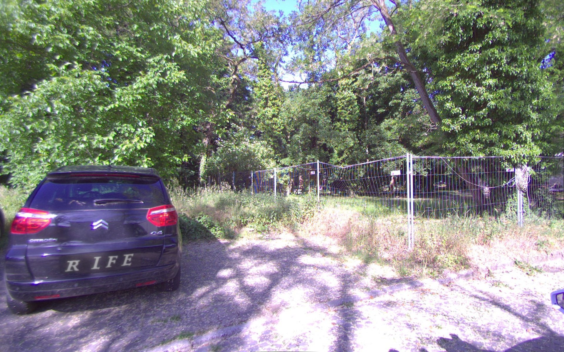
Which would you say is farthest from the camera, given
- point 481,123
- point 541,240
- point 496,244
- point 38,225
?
point 481,123

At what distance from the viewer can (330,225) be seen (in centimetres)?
783

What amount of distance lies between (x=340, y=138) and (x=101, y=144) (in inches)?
836

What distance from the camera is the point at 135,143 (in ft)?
32.1

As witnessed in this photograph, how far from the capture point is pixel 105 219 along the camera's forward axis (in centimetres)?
313

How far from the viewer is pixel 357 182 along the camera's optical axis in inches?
1242

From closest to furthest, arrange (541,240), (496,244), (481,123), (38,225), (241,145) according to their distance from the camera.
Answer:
(38,225) → (496,244) → (541,240) → (481,123) → (241,145)

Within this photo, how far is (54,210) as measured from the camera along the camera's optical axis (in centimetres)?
304

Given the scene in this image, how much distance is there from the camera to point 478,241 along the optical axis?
583 cm

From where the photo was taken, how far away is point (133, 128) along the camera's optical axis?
396 inches

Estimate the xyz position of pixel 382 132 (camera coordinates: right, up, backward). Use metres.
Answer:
(8.56, 3.80, -25.06)

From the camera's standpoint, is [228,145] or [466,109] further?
[228,145]

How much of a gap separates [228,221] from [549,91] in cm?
865

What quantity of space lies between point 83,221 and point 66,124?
9.07 m

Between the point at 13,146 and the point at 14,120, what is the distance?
1473 millimetres

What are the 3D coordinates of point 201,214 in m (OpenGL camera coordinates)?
(-2.12, -0.90, -7.46)

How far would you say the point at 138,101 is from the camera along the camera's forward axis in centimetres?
1103

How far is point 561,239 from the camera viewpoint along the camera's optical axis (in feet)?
20.6

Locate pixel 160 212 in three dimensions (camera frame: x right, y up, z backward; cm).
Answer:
(-146, -40, -342)

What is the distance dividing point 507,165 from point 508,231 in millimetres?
1556

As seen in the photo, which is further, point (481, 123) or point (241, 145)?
point (241, 145)

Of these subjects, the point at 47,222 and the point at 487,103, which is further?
the point at 487,103

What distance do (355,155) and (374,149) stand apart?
384 cm
